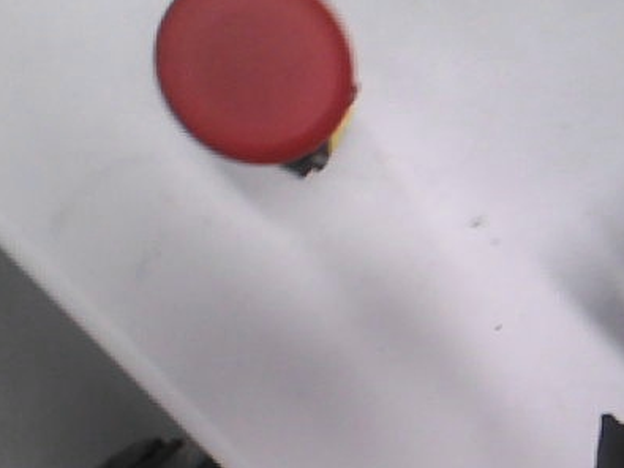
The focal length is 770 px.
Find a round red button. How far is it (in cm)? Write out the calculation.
Location: (253, 52)
Edges: (189, 131), (320, 0)
Size in pixels = √((320 − 189)² + (131 − 0)²) = 185 px
Real size ≈ 3.5 cm
Distance = focal length × real size / size in pixels = 770 × 3.5 / 185 = 14.6 cm
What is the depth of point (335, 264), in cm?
23.0
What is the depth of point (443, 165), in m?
0.23
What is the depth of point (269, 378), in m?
0.23
